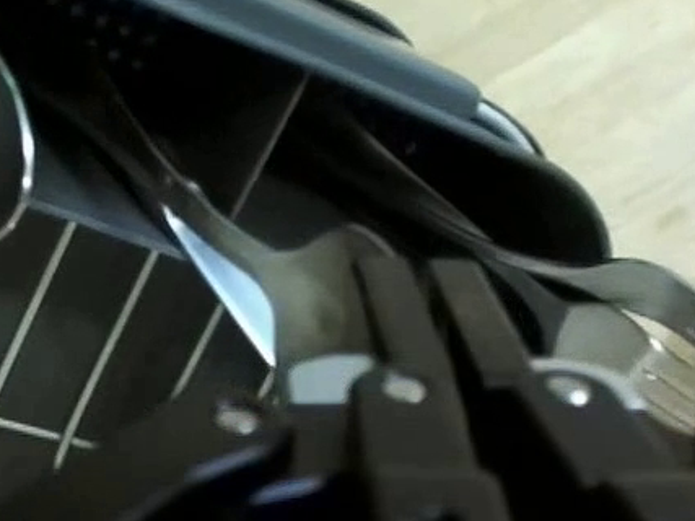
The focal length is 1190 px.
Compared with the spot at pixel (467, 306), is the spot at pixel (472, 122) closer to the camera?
no
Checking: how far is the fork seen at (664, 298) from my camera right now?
0.292 metres
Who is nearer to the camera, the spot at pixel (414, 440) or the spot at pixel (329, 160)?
the spot at pixel (414, 440)
